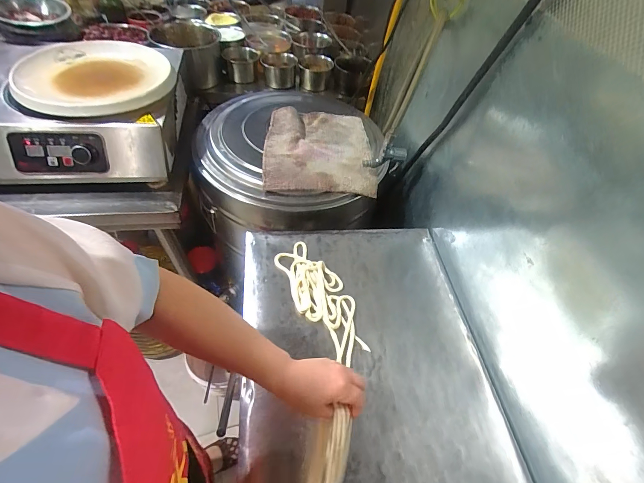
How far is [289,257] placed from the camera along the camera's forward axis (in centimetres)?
62.2

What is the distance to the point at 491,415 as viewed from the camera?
48.9 centimetres

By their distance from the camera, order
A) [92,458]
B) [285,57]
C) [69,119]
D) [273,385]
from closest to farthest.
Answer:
1. [92,458]
2. [273,385]
3. [69,119]
4. [285,57]

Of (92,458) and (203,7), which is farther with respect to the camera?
(203,7)

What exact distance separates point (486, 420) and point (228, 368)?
38.8 cm

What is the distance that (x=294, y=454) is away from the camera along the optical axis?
1.432 feet

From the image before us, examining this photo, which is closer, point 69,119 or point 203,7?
point 69,119

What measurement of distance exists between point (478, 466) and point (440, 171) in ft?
1.738

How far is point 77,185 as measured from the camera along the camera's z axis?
2.178 ft

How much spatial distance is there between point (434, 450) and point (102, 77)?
3.159ft

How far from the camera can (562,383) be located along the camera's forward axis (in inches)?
23.94

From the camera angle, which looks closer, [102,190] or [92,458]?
[92,458]

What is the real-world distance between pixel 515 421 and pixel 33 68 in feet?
3.629

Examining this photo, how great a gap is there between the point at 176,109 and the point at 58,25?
459 mm

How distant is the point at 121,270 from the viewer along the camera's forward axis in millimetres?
293

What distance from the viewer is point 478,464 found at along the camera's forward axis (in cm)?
44.8

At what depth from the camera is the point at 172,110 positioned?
73.1 centimetres

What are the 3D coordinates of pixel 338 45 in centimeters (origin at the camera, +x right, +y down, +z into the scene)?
(5.8, -68.7, 111.6)

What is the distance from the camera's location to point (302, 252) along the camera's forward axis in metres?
0.641

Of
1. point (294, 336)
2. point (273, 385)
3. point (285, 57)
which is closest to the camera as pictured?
point (273, 385)

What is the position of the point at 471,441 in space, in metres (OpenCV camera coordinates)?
(0.213, 0.286, 0.463)

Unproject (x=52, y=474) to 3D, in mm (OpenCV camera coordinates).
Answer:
(-141, 122, 172)

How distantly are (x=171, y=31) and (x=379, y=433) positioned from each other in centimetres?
118.1
